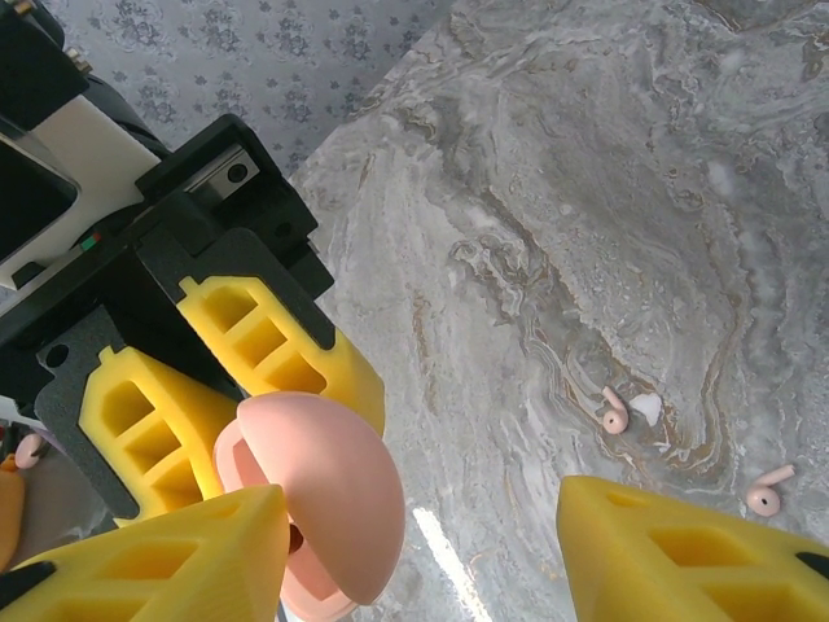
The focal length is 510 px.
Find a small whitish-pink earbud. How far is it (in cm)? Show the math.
Position in the image: (760, 498)
Endpoints: (758, 514), (776, 469)
Size in pixels = sqrt((776 - 758)^2 + (514 - 469)^2) = 48 px
True size ≈ 2.7 cm
Depth = focal length * true size / size in pixels = 510 * 2.7 / 48 = 28.7 cm
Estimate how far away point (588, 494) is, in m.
0.081
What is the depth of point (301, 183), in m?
0.667
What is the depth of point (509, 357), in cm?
40.7
